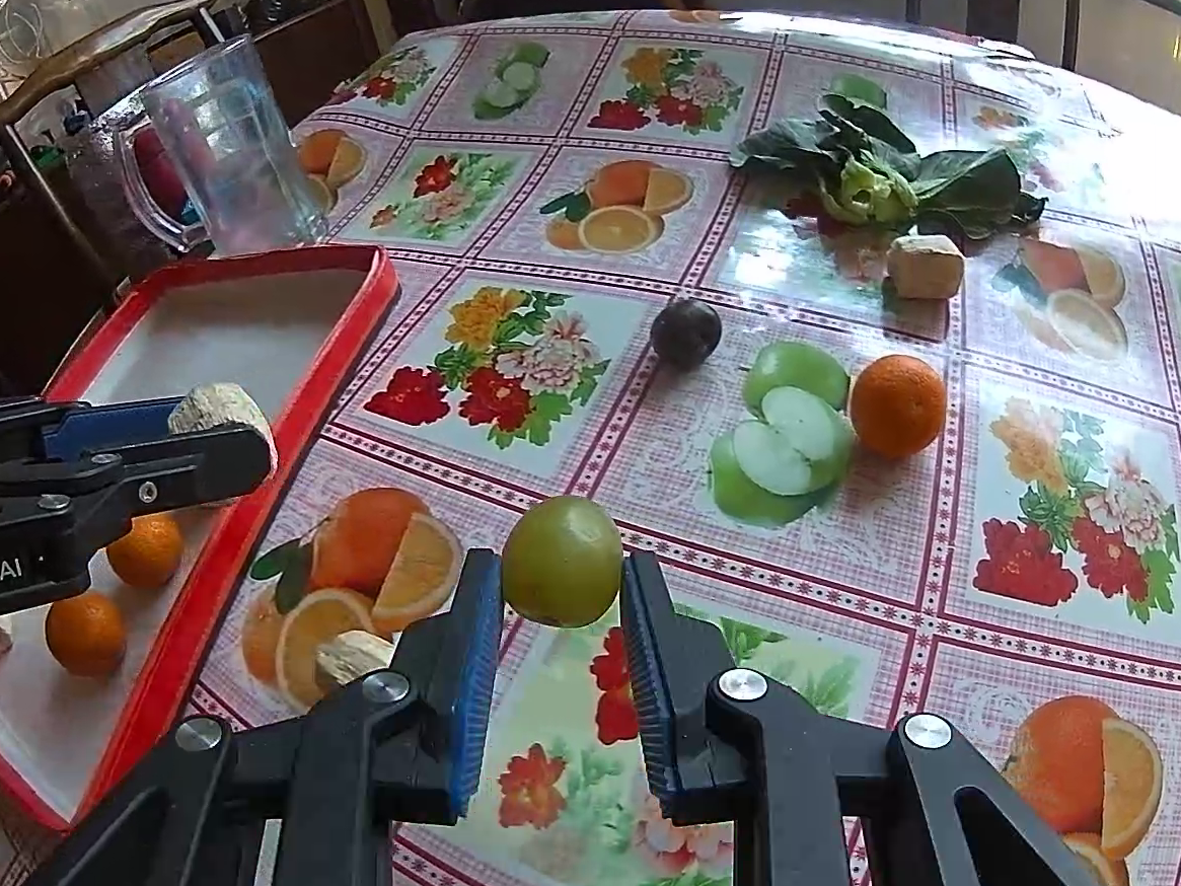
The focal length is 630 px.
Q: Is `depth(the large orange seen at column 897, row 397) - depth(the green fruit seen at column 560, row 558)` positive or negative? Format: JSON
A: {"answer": "positive"}
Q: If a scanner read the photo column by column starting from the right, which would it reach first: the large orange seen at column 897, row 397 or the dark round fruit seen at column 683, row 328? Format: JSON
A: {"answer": "the large orange"}
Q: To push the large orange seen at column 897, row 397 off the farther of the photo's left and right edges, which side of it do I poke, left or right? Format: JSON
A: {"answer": "right"}
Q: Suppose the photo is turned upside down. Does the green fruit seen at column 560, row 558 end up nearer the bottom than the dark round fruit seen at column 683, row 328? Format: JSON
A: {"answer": "no"}
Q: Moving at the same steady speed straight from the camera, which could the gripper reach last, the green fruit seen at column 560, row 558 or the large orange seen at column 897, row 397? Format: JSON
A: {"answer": "the large orange"}
